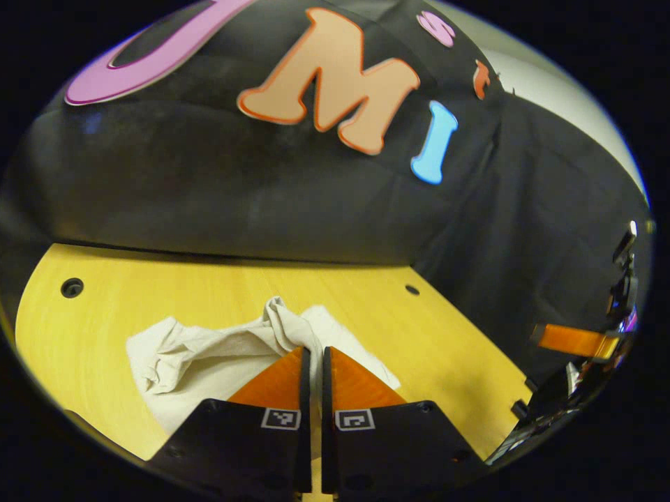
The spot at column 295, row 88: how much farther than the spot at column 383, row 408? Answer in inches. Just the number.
7
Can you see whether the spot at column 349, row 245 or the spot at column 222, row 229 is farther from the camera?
spot at column 349, row 245
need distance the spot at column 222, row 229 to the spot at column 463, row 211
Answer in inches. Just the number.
34
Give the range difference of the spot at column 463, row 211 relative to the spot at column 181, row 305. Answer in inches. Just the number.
20
